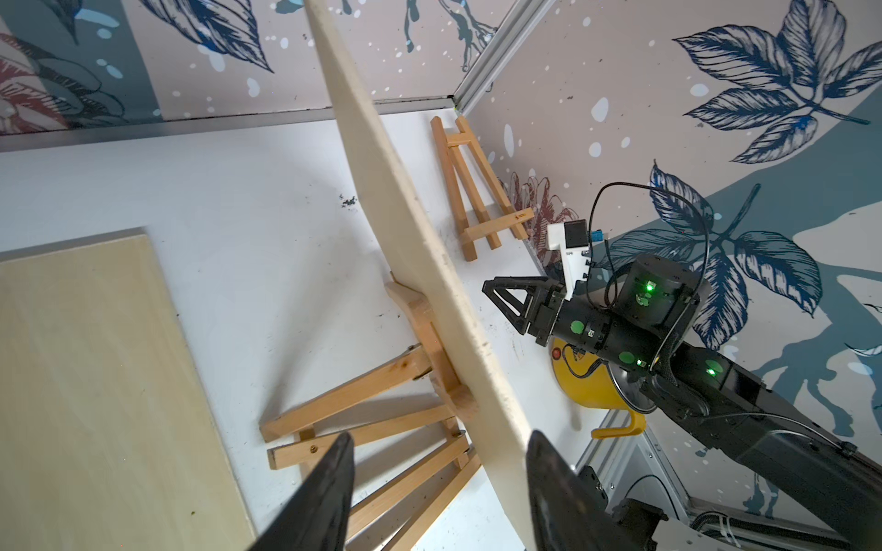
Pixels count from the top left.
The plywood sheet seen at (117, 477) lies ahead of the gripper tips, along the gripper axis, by 3.9 inches.
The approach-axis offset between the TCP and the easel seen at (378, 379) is 5.3 inches.
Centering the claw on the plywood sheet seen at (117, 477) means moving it 10.9 inches to the left and 7.2 inches down.
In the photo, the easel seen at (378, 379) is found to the left of the gripper.
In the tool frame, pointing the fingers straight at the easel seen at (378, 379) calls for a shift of 2.0 inches to the left and 4.3 inches down.
